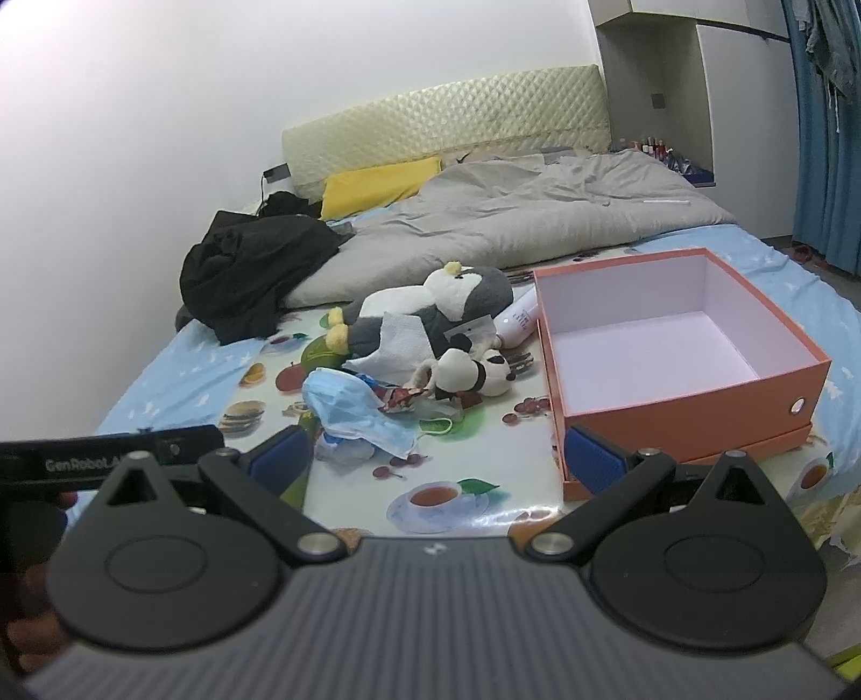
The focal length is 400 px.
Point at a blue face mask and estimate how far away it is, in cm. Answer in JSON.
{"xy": [345, 404], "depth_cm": 50.5}
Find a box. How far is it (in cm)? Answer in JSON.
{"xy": [665, 351], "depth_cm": 53.0}
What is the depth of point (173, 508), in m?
0.057
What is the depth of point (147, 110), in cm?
135.7
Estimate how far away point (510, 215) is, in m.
0.940
